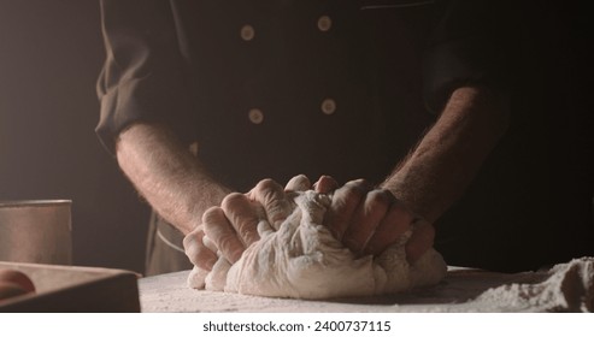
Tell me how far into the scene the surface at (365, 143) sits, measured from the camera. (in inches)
56.3 inches.
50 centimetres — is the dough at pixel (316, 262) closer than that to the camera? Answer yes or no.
no
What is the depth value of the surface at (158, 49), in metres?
1.405 metres from the camera.
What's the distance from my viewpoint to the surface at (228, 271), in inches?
40.2 inches from the camera.
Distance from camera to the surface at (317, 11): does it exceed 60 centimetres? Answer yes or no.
yes
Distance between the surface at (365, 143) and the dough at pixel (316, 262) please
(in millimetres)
Roughly 498 millimetres.
